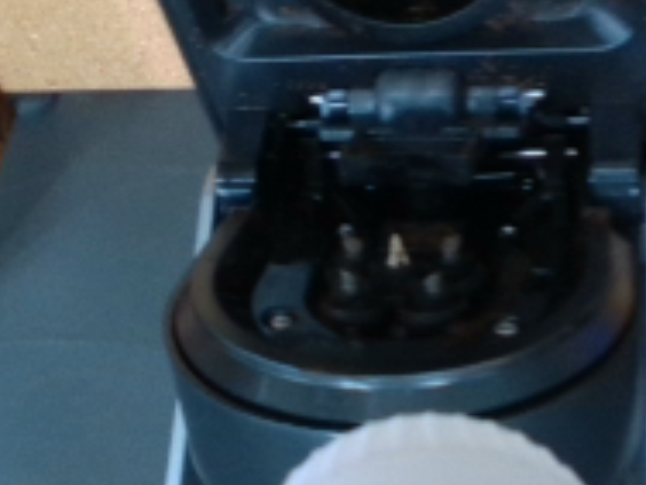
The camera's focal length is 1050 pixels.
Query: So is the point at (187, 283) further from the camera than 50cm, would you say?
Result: no
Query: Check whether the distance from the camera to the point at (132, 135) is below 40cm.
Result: no
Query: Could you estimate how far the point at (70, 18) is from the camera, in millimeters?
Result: About 665mm from the camera.
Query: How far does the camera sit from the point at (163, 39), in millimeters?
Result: I'd estimate 667mm.
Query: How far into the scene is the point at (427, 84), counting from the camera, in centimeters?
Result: 26.2cm from the camera.
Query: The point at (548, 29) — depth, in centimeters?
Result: It's 25.2cm away.
